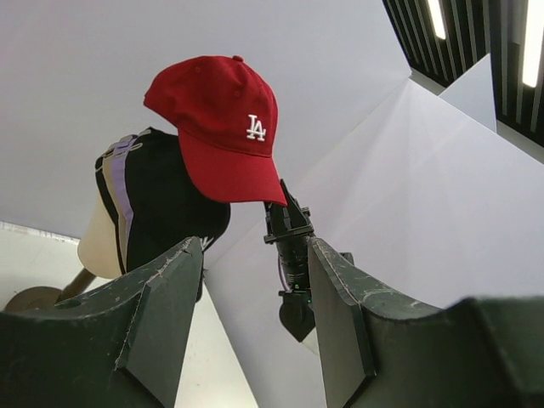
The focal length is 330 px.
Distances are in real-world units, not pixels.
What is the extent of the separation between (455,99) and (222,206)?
1.131 meters

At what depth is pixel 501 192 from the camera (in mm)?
780

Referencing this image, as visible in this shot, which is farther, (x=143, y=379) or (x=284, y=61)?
(x=284, y=61)

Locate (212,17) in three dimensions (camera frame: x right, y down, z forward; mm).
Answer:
(-107, -387, 675)

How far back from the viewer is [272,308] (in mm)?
1064

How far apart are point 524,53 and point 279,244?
2797 mm

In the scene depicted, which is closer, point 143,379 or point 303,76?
point 143,379

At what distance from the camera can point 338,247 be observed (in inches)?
38.79

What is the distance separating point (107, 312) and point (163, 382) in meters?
0.042

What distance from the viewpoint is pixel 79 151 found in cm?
74.5

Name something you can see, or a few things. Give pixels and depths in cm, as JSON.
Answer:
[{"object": "red cap", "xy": [217, 127], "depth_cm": 42.3}, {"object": "black cap", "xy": [166, 195], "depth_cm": 45.8}]

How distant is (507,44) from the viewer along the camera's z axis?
8.079 feet

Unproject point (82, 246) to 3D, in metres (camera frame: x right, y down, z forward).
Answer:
(-0.308, 0.065, 0.559)

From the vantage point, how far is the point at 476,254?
2.538ft

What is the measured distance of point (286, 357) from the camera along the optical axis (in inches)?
38.76

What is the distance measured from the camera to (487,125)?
1409 millimetres

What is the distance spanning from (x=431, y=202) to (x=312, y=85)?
1.452 feet

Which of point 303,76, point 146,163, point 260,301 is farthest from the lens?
point 260,301
